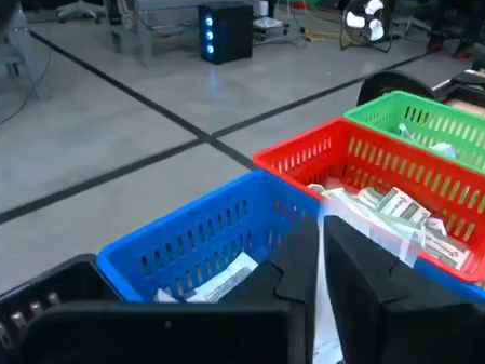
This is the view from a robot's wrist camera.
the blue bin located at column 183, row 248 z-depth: 20 centimetres
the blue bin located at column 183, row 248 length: 11 centimetres
